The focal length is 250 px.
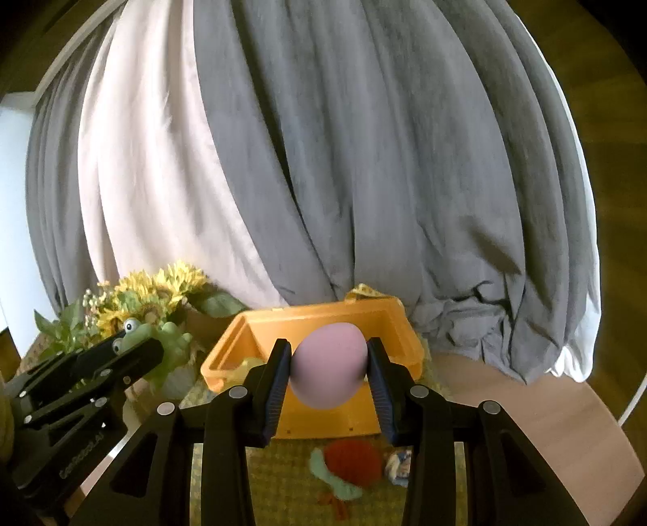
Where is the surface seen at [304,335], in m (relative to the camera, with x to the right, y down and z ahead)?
(-0.042, 0.107, 0.455)

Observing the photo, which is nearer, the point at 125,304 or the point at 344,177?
the point at 125,304

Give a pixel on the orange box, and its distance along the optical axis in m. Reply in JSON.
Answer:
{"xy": [398, 324], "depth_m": 0.361}

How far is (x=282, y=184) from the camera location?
393mm

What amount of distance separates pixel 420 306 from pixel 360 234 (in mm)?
214

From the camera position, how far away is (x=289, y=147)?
1.247 feet

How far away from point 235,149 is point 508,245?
0.506 m

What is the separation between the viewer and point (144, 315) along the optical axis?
31.1 cm

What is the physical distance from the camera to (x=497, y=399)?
12.51 inches

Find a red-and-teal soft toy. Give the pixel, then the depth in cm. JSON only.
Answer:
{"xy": [348, 465], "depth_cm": 21.7}

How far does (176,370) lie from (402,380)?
0.465 meters

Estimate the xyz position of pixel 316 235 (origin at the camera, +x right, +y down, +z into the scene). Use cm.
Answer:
(-1.8, -7.7, 44.1)

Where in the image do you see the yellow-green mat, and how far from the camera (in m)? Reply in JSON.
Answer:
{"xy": [291, 486], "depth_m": 0.241}

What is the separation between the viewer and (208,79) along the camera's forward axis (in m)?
0.354

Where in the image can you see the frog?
[162, 338]

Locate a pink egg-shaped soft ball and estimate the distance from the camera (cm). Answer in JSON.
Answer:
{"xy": [328, 370], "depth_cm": 10.4}

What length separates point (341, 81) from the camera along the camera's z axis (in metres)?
0.322

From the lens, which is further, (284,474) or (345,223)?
(345,223)

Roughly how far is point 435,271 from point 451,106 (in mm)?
331

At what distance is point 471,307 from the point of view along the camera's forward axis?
458 millimetres

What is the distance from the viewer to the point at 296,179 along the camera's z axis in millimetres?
402

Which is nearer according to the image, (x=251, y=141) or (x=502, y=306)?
(x=251, y=141)
